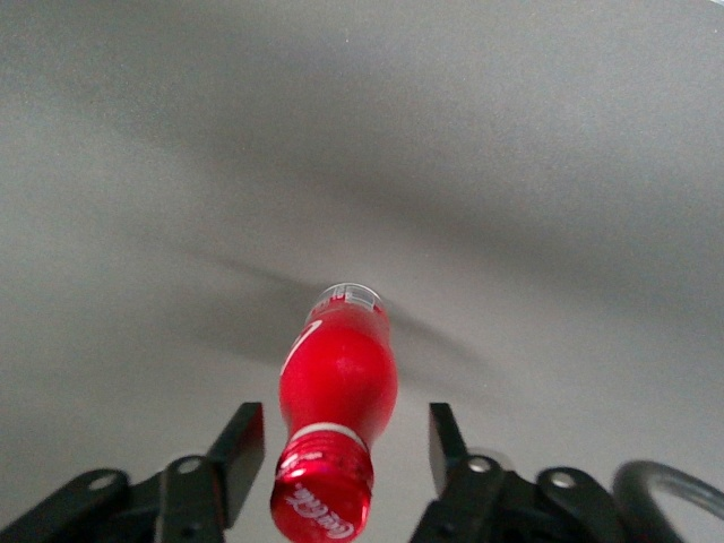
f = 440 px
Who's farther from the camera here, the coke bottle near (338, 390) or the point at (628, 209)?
point at (628, 209)
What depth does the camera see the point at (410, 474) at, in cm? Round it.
31
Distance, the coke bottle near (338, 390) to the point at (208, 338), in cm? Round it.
17
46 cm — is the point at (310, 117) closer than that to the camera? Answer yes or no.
yes
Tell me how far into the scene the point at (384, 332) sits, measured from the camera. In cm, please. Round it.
22
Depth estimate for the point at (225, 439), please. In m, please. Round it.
0.12
